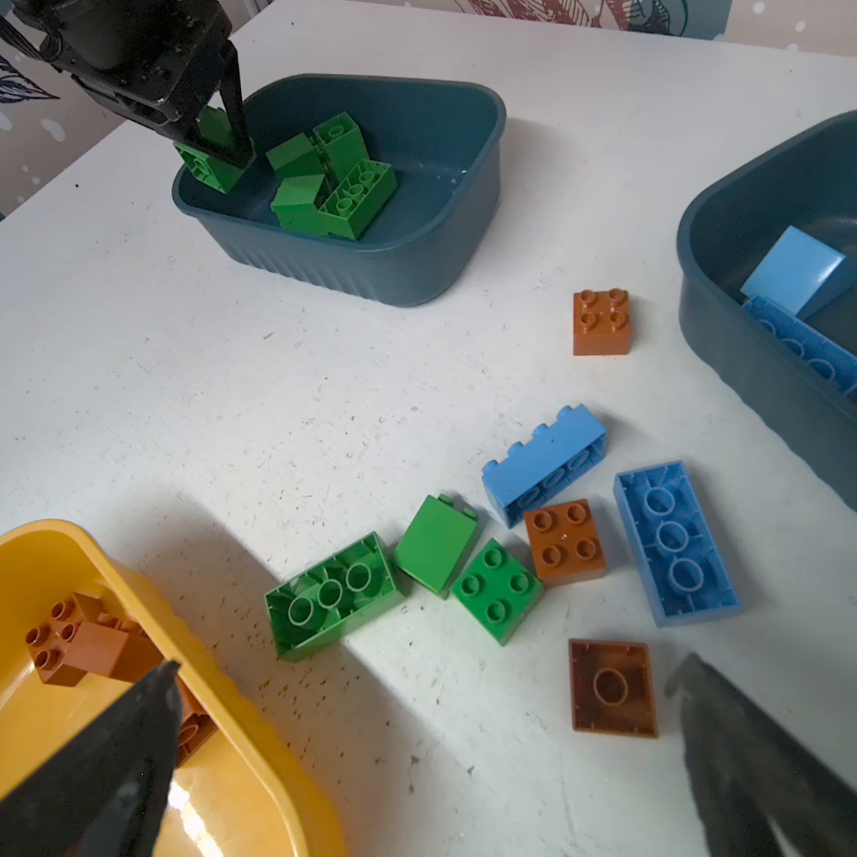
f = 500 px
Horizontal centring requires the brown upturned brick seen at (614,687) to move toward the left.
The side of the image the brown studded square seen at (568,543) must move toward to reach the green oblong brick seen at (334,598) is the left.
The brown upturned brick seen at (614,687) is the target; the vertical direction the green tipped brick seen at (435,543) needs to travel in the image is down.
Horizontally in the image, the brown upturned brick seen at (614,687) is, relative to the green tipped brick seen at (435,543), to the right.
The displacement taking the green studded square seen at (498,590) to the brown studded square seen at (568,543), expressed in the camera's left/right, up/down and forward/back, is 0.034 meters right, 0.020 meters up and 0.003 meters forward.
